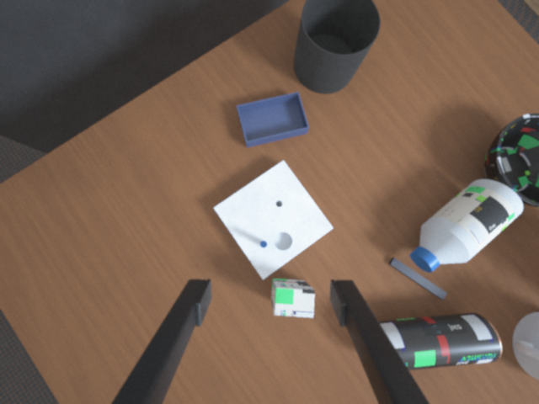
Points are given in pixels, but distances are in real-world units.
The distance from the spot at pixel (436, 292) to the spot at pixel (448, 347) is 3 in.
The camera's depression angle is 82°.
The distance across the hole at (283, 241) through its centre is 1 in.
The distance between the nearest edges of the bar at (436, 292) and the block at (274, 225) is 4 in.
